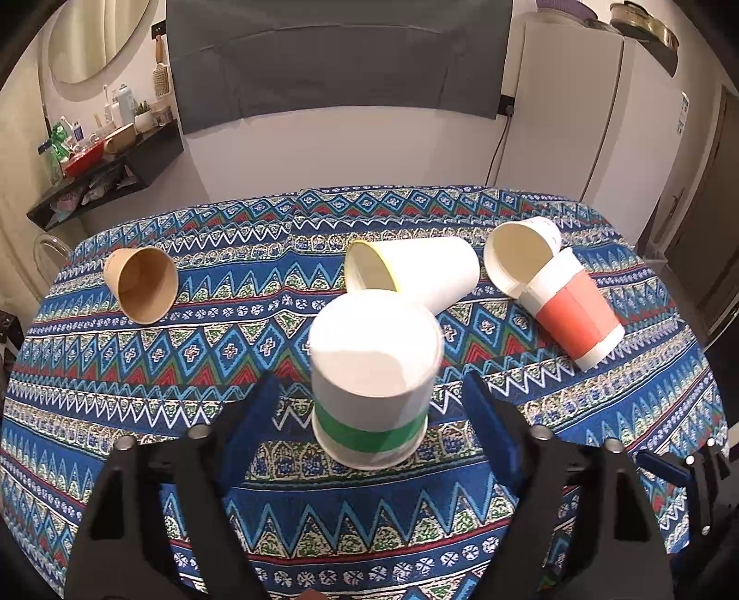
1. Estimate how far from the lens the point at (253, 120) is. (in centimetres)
75.7cm
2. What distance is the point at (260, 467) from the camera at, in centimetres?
14.9cm
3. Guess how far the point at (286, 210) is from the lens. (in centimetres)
33.5cm
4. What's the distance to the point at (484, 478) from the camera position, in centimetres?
14.8cm
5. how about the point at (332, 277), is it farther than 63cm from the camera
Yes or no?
No
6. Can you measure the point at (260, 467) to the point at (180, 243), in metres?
0.277m
